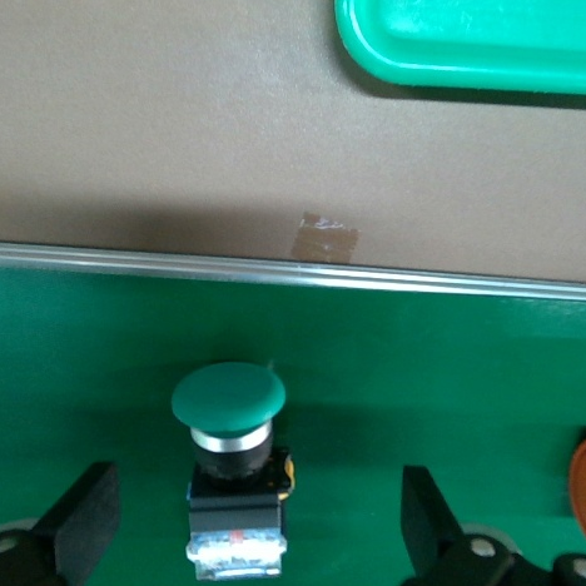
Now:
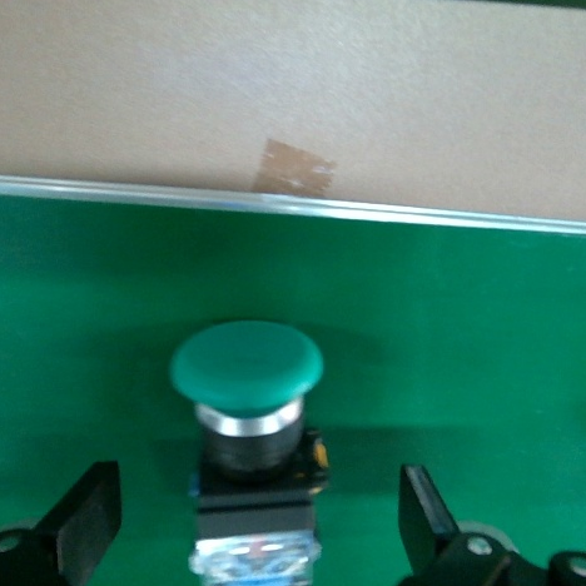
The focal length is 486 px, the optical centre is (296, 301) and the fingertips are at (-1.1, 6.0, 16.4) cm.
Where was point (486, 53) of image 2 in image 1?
[485, 142]
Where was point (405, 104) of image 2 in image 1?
[417, 183]
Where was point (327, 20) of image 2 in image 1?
[353, 120]
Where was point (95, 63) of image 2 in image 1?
[169, 155]
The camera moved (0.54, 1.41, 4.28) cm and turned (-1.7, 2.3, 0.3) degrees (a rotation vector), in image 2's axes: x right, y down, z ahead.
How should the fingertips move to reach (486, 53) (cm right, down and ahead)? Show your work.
In image 1: (485, 142)
Lens distortion: small
With the camera's turn undone = (485, 142) rotated by (1.7, -2.3, -0.3) degrees = (464, 127)
Parallax in y = 127 - 53 = 74 px
Pixels from centre = 127 - 301 = -174 px
Depth = (focal length * move down - pixels from centre * move ahead) / parallax = (486 * 1.41 - (-174) * 4.28) / 74 = (685.26 - (-744.72)) / 74 = 1429.98 / 74 = 19.3 cm
Right of the camera ~ 7.6 cm
Down from the camera ~ -10.0 cm
Offset = (right, down, depth) - fingertips = (7.6, -10.0, 19.3) - (-1.1, 6.0, 16.4) = (8.7, -16.0, 2.9) cm
Between the fingers? no
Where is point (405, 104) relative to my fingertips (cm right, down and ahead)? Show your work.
In image 1: (417, 183)
Lens distortion: small
With the camera's turn undone = (417, 183) rotated by (1.7, -2.3, -0.3) degrees = (397, 168)
Parallax in y = 168 - 104 = 64 px
Pixels from centre = 168 - 301 = -133 px
Depth = (focal length * move down - pixels from centre * move ahead) / parallax = (486 * 1.41 - (-133) * 4.28) / 64 = (685.26 - (-569.24)) / 64 = 1254.5 / 64 = 19.6 cm
Right of the camera = (x - centre x) * depth / focal length = (405 - 296) * 19.6 / 486 = 4.4 cm
Down from the camera = (y - centre y) * depth / focal length = (104 - 301) * 19.6 / 486 = -7.9 cm
Offset = (right, down, depth) - fingertips = (4.4, -7.9, 19.6) - (-1.1, 6.0, 16.4) = (5.5, -13.9, 3.2) cm
Between the fingers? no
